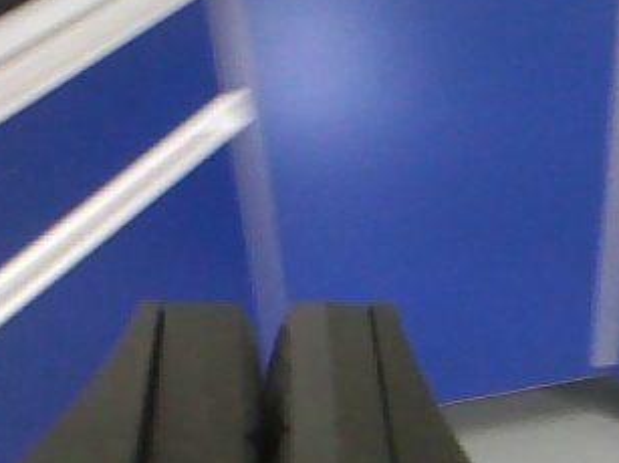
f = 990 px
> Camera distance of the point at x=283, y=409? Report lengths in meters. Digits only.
0.100
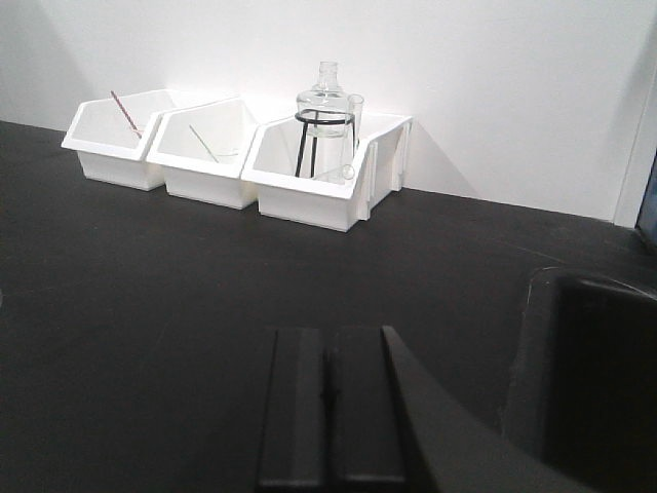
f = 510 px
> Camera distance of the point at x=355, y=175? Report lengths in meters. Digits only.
0.595
